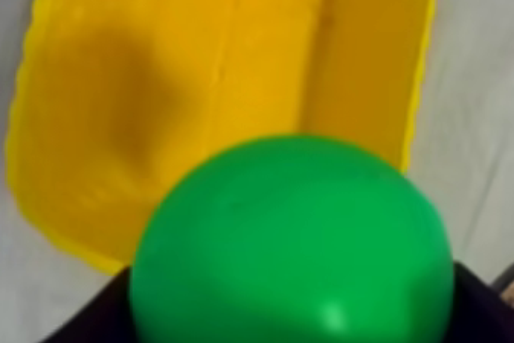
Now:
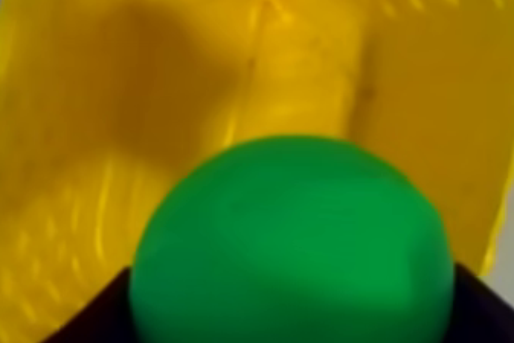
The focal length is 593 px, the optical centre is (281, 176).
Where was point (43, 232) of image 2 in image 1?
[75, 117]
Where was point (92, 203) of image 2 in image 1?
[111, 109]
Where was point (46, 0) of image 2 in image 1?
out of view
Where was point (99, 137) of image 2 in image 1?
[119, 56]
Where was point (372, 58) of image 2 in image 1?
out of view
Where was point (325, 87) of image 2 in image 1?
[295, 18]
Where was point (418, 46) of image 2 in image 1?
out of view
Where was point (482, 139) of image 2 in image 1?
[408, 22]
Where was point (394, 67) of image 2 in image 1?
out of view
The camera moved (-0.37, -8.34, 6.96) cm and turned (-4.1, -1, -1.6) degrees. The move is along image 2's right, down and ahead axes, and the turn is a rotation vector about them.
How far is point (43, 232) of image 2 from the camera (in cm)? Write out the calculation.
In image 1: (75, 117)
Lens distortion: too large to triangulate
Estimated depth ≈ 24.5 cm
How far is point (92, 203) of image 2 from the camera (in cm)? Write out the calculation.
In image 1: (111, 109)
Lens distortion: too large to triangulate
Estimated depth ≈ 28.3 cm
